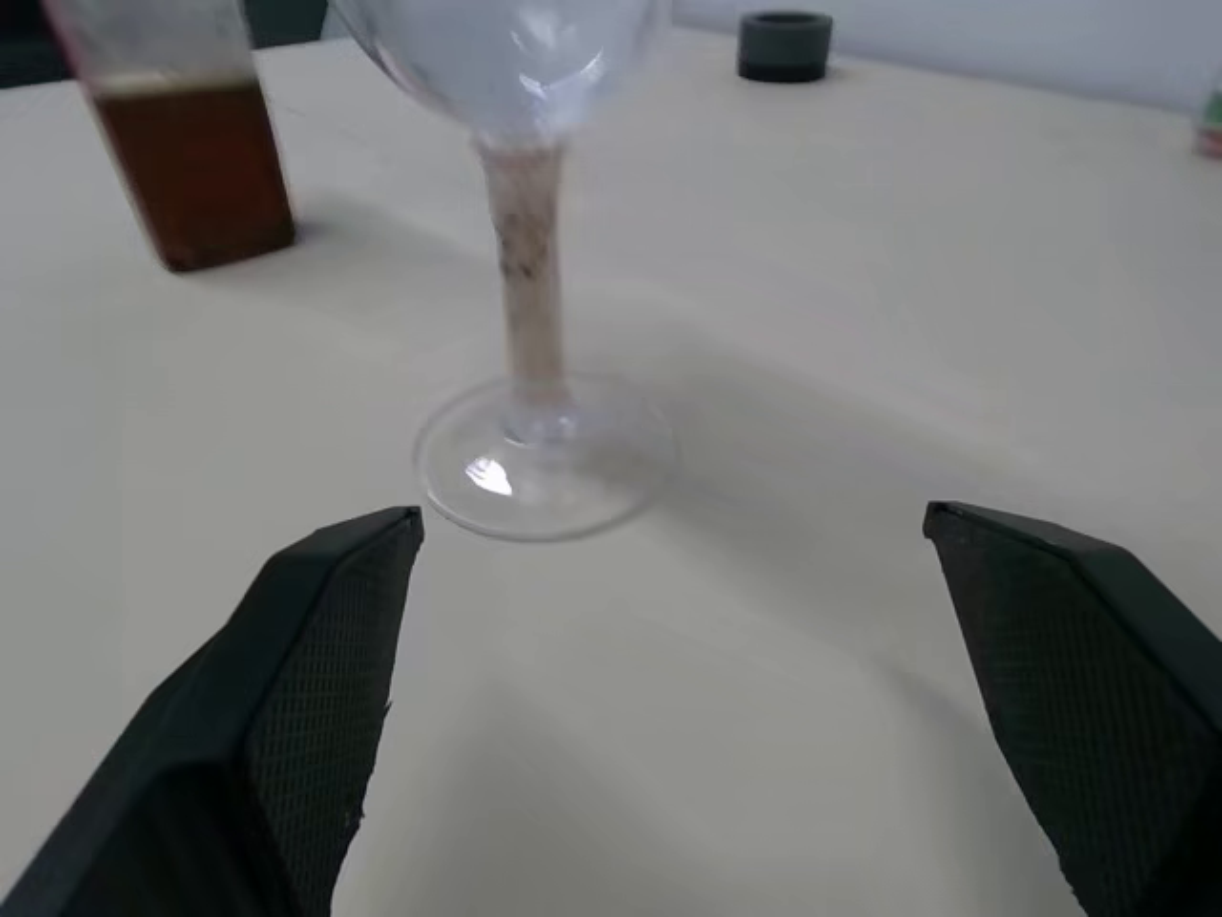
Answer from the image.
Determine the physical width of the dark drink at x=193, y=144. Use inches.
Around 2.1 in
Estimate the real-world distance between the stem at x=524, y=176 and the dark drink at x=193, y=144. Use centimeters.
Around 19.5 cm
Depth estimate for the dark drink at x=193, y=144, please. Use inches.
Around 10.6 in
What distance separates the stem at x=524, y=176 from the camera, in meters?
Around 0.141 m
